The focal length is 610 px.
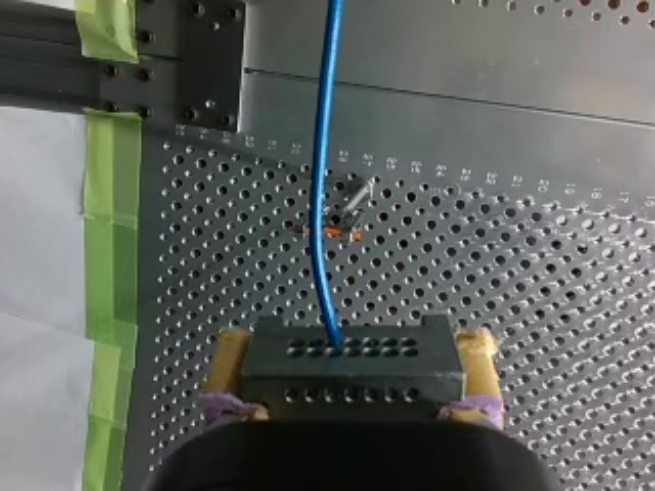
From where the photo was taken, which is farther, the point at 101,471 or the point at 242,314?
the point at 101,471

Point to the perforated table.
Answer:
(574, 269)

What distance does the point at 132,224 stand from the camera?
0.55m

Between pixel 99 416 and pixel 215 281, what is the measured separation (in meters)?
0.19

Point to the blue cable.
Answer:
[320, 205]

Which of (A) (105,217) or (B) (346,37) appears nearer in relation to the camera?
(B) (346,37)

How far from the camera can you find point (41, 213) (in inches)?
22.48

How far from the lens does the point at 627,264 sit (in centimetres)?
48.0

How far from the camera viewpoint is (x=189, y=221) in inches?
21.35

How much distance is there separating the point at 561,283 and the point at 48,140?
455 millimetres

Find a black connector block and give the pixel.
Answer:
(351,381)

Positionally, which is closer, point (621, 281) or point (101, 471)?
point (621, 281)

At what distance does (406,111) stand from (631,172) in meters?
0.18

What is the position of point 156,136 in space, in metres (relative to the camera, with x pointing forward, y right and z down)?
(0.529, -0.144, -0.092)

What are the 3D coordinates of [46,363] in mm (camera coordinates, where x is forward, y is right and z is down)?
(612, -275, 116)

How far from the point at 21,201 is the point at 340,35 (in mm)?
326

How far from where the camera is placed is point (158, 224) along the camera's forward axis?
0.55 metres

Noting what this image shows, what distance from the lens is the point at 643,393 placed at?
0.50 meters

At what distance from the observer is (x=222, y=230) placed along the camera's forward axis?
53.8cm

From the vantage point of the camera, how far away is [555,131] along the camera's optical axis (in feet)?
1.53
